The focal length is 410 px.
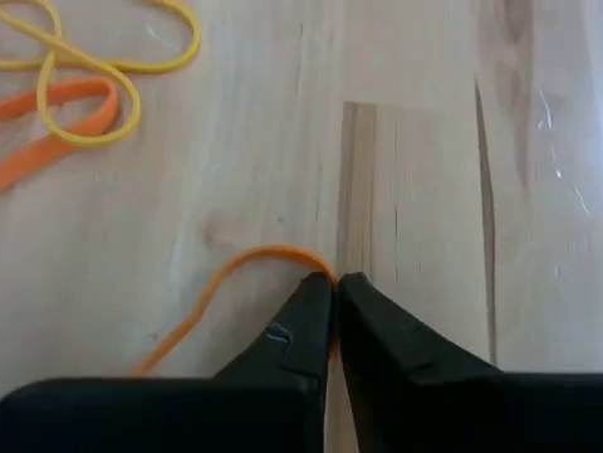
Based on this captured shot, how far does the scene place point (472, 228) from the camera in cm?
10.7

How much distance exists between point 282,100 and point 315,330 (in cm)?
6.8

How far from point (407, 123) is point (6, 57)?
113mm

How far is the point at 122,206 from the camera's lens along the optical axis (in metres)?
0.10

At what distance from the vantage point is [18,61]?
11.1cm

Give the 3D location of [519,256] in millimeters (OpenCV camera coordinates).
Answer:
(57, 8, 106)

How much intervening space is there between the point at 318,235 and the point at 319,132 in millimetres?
29

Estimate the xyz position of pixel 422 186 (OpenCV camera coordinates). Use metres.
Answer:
(0.032, -0.011, 0.109)

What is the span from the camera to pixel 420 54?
0.393 ft

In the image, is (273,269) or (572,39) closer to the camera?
(273,269)

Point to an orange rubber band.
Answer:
(230, 288)

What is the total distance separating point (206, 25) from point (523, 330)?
0.392ft

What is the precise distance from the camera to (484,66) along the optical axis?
0.393 feet

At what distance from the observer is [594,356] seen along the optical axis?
10.1cm

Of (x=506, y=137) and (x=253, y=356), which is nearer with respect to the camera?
(x=253, y=356)

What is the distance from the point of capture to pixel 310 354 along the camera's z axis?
2.55 inches

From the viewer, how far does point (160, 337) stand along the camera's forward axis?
0.10m

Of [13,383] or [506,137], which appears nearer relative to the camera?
[13,383]
